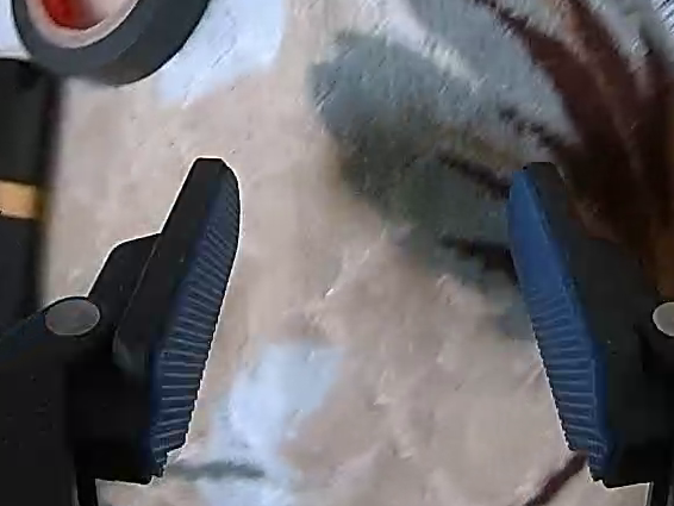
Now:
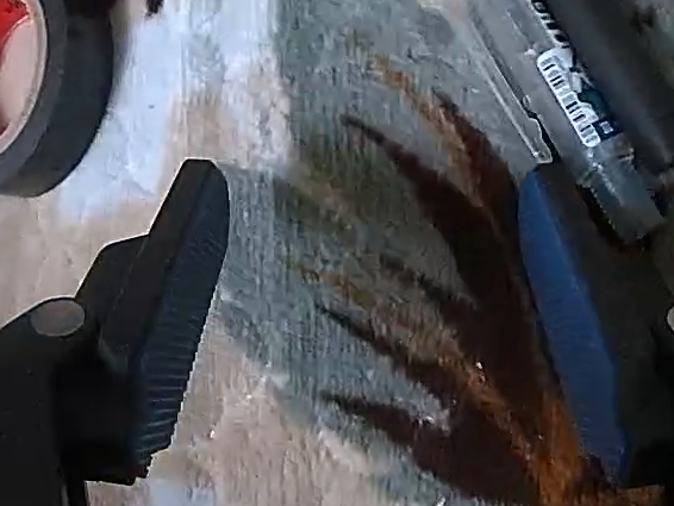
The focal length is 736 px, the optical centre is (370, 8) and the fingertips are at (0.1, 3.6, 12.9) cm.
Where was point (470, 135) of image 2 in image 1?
[574, 0]
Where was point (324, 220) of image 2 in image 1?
[441, 78]
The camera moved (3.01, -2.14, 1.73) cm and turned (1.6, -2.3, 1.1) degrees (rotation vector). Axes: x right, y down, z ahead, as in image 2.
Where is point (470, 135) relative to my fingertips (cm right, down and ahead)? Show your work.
Match in image 1: (574, 0)
Lens distortion: small
Without the rotation = (574, 0) rotated by (-1.6, 2.3, -1.1) degrees = (606, 16)
Parallax in x = 606 - 470 = 136 px
Pixels from centre = 606 - 370 = 236 px
Depth = (focal length · move right - pixels from centre · move ahead) / parallax = (736 · 3.01 - 236 · 1.73) / 136 = (2215.36 - 408.28) / 136 = 1807.08 / 136 = 13.3 cm
Right of the camera = (x - centre x) · depth / focal length = (470 - 370) · 13.3 / 736 = 1.8 cm
Down from the camera = (y - centre y) · depth / focal length = (135 - 8) · 13.3 / 736 = 2.3 cm
From the fingertips = (right, down, depth) - fingertips = (1.8, 2.3, 13.3) - (0.1, 3.6, 12.9) = (1.7, -1.3, 0.4) cm
Between the fingers? maybe
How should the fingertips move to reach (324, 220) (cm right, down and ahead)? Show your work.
Match in image 1: (441, 78)
Lens distortion: small
Without the rotation = (441, 78) rotated by (-1.6, 2.3, -1.1) degrees = (473, 98)
Parallax in x = 473 - 324 = 149 px
Pixels from centre = 473 - 370 = 103 px
Depth = (focal length · move right - pixels from centre · move ahead) / parallax = (736 · 3.01 - 103 · 1.73) / 149 = (2215.36 - 178.19) / 149 = 2037.17 / 149 = 13.7 cm
Right of the camera ≈ -0.9 cm
Down from the camera ≈ 4.1 cm
From the fingertips = (right, down, depth) - fingertips = (-0.9, 4.1, 13.7) - (0.1, 3.6, 12.9) = (-1.0, 0.5, 0.8) cm
Between the fingers? maybe
